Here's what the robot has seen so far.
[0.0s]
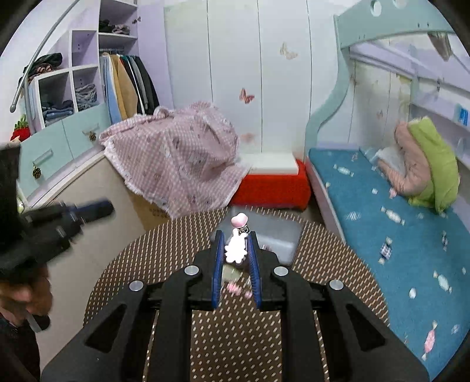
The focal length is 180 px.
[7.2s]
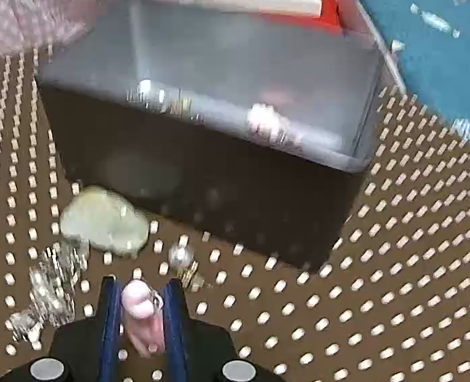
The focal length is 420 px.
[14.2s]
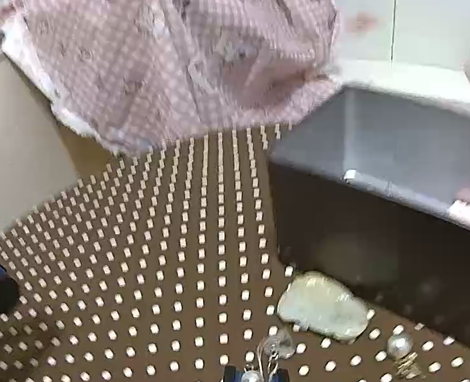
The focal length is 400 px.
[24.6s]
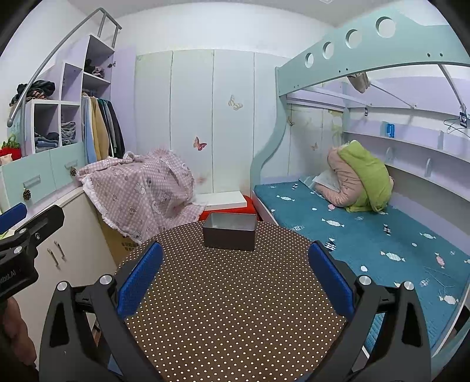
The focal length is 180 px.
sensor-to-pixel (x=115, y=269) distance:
110.3 cm
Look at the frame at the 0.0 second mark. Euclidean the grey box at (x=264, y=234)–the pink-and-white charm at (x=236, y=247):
17.7 cm
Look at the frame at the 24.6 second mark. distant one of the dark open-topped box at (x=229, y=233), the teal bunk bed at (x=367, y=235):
The teal bunk bed
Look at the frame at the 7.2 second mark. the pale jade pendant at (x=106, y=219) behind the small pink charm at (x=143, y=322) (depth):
6.4 cm
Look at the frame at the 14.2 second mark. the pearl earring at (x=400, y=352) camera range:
15.1 cm
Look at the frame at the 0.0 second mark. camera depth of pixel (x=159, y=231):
40.6 cm
